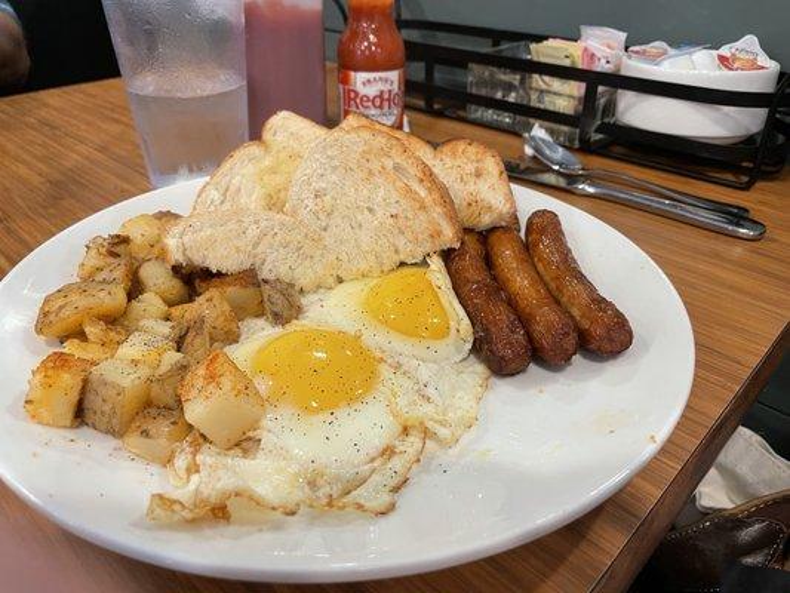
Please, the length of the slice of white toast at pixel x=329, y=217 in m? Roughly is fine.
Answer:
About 0.12 m
